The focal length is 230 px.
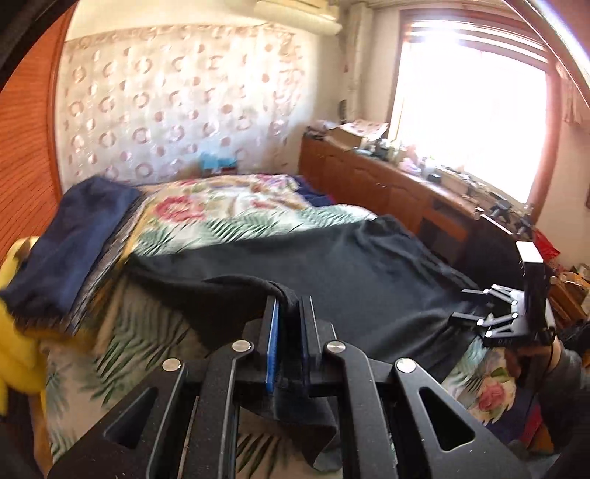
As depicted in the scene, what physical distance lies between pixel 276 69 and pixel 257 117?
0.52 meters

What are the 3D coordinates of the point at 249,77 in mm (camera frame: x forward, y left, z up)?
(1525, 349, 1446)

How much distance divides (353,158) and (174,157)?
4.780 feet

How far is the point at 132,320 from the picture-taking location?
0.638 ft

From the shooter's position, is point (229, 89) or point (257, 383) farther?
point (229, 89)

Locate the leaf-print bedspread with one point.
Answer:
(229,210)

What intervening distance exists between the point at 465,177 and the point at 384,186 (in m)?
0.64

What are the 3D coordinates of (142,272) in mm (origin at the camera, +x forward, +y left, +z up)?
(241, 187, -35)

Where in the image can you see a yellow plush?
(18, 332)

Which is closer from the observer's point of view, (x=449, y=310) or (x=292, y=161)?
(x=449, y=310)

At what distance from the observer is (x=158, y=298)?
0.739 feet

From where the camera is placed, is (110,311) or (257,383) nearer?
(257,383)

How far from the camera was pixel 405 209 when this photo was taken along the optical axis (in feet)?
4.22

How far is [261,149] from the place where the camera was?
1.95m

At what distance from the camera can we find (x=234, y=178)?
128.5 cm

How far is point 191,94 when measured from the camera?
54.98 inches

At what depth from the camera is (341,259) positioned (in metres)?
0.35

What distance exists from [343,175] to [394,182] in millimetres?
478

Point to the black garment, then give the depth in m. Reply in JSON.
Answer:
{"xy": [350, 265], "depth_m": 0.335}

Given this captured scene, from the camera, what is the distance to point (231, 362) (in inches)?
2.60
